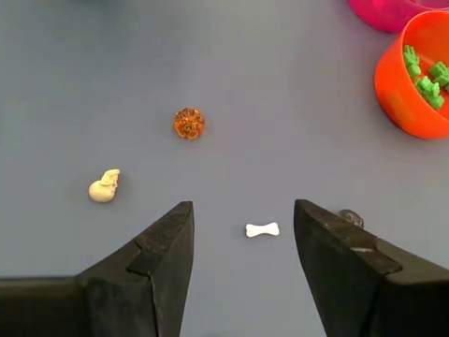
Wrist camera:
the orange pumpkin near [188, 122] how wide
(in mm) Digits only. 23
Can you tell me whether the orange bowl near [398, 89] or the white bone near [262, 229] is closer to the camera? white bone
